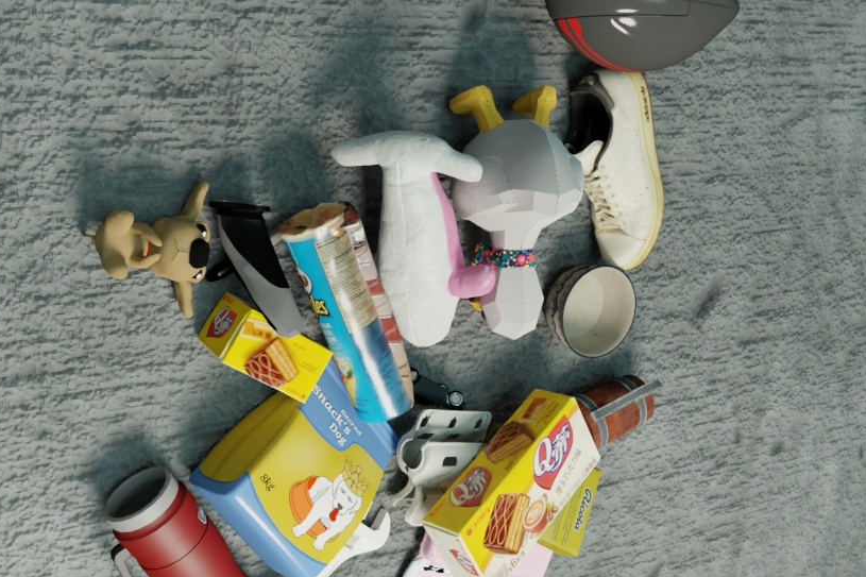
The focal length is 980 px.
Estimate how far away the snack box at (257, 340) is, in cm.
99.3
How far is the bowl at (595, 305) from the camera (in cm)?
120.4
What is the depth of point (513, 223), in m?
0.977
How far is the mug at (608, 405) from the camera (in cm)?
124.4
